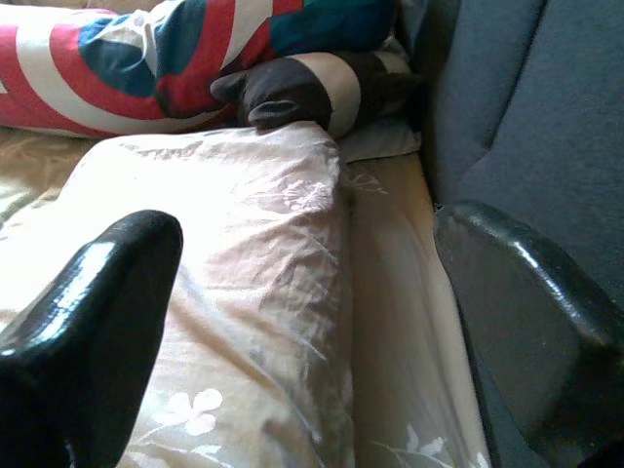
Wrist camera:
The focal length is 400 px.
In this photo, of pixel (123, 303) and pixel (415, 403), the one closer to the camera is pixel (123, 303).
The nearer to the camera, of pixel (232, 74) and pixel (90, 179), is pixel (90, 179).
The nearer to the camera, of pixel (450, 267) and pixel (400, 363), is pixel (450, 267).
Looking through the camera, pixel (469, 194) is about 445 mm away.
